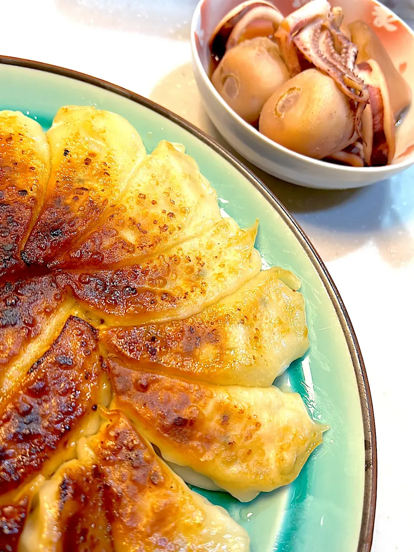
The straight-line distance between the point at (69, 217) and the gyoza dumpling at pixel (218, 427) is 10.7 centimeters.
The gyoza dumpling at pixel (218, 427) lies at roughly 26.1 centimeters from the camera.
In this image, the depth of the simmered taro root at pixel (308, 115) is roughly 32.1 centimeters.
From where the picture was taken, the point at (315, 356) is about 30.2 centimeters away.
